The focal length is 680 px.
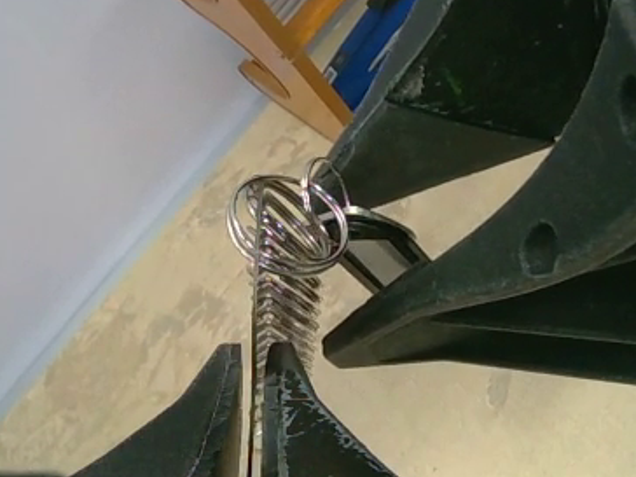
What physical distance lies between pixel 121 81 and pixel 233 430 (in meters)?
0.519

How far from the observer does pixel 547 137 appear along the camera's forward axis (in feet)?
0.560

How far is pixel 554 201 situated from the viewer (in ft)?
0.336

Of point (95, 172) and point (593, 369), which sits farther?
point (95, 172)

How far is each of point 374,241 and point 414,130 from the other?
0.031 m

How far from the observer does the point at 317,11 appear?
0.402 meters

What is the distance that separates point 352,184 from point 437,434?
0.963ft

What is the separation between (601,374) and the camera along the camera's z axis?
0.152m

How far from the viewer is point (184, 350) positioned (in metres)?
0.555

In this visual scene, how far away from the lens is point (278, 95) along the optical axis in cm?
56.2

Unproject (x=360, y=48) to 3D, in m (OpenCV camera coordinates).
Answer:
(0.033, -0.147, 0.529)

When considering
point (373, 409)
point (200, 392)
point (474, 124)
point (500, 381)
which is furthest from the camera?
point (373, 409)

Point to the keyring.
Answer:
(336, 233)

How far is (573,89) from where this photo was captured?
0.514ft

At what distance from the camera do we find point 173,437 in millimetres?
92

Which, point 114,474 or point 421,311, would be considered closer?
point 114,474

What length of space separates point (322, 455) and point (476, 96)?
0.096m

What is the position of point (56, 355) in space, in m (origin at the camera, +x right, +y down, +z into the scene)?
(-0.245, 0.110, 0.626)
